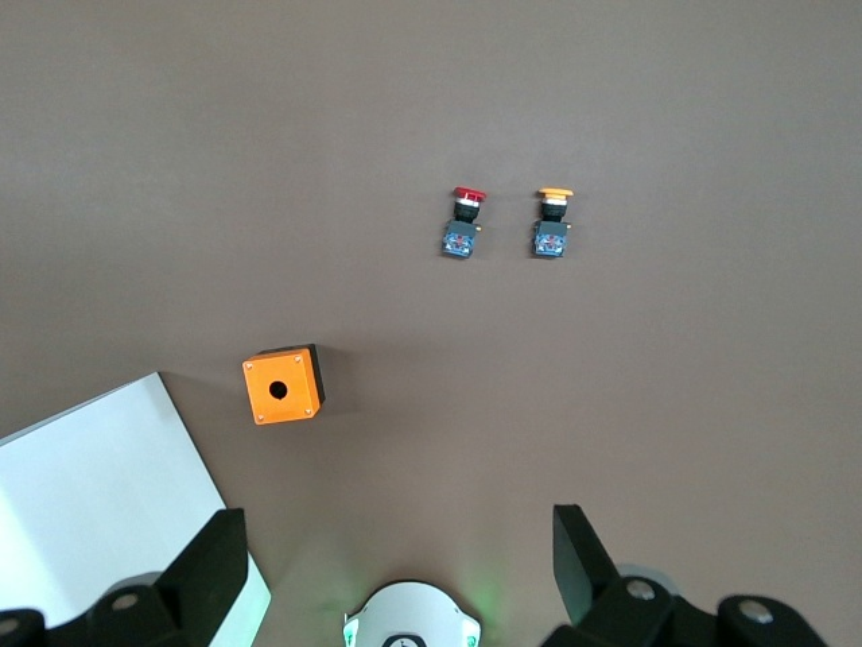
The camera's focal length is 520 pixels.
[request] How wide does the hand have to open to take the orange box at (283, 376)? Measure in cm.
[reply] roughly 8.3 centimetres
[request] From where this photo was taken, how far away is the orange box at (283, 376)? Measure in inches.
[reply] roughly 23.7 inches
